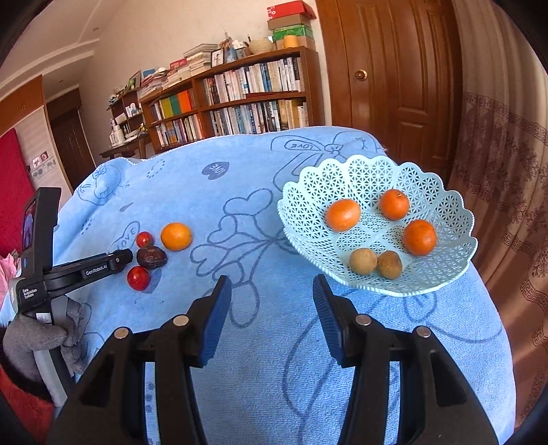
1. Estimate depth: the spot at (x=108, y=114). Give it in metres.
2.171 m
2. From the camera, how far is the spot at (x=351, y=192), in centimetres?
27.3 cm
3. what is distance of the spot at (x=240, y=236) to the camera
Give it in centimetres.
25.6 cm
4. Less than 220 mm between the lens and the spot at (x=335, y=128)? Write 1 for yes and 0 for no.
0
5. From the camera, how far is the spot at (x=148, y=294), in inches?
8.0 in
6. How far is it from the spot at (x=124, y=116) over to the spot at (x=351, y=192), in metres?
2.868 m
